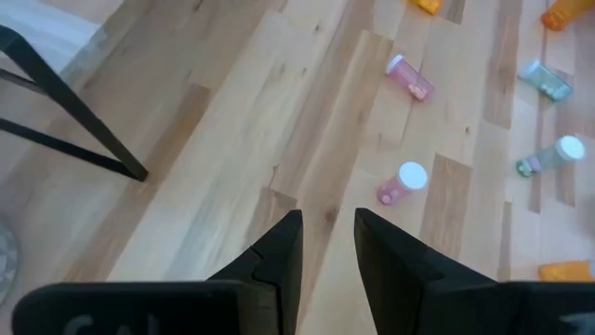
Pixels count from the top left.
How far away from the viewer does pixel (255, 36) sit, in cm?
38.0
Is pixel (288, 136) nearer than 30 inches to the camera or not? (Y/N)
Y.
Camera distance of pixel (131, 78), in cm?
33.5
